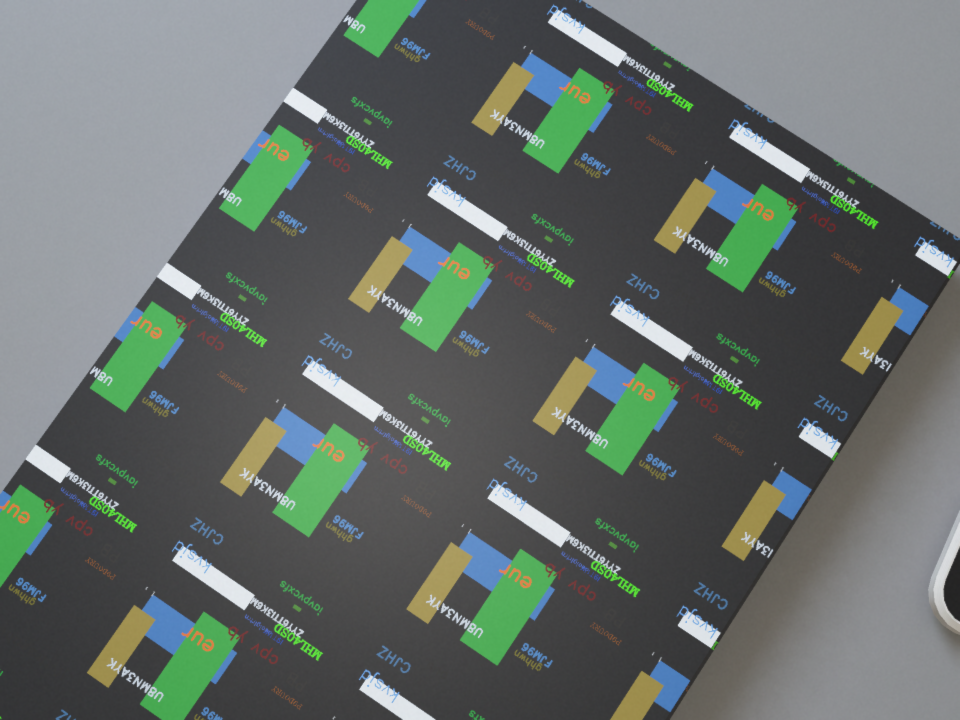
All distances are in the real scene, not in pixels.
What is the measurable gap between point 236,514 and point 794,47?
7.64 inches

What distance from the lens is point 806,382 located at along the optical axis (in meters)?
0.41

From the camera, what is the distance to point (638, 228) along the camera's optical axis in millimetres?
414

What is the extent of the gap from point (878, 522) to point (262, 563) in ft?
0.52

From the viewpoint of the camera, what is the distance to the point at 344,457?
0.40 metres

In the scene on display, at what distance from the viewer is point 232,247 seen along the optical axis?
16.26 inches

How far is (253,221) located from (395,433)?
0.214ft

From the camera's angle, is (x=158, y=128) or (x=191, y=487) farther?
(x=158, y=128)

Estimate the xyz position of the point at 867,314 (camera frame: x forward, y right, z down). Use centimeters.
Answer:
(41.0, 9.7, -1.1)

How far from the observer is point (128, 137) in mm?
437

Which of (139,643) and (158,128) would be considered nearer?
(139,643)

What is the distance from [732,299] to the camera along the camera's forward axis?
41.1 centimetres

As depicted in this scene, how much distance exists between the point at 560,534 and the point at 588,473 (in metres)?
0.02

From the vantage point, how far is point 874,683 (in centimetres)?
41.2

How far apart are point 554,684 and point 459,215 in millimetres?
119

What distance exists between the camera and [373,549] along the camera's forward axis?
0.40 metres

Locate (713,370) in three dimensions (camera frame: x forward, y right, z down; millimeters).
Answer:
(408, 58, 3)

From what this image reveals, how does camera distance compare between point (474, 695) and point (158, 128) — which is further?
point (158, 128)

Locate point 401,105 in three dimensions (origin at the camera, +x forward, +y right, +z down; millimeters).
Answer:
(419, -20, -65)

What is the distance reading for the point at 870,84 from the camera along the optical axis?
43.9cm
